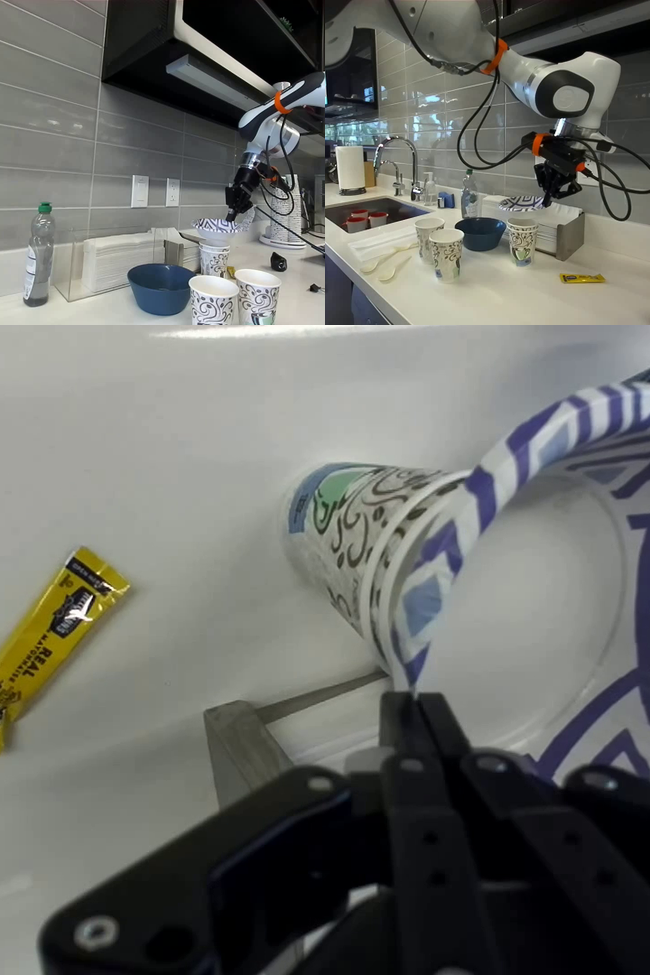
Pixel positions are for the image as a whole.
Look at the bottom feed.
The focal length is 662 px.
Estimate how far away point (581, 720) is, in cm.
25.7
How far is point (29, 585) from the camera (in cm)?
29.7
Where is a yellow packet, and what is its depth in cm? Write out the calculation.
Position in the image: (30, 655)
Edges: (8, 637), (55, 674)
Size in pixels = √((55 − 8)² + (674 − 637)²) = 60 px
Real size ≈ 2.7 cm
Depth = focal length × real size ÷ size in pixels = 662 × 2.7 ÷ 60 = 29.8 cm
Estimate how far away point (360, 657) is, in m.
0.392
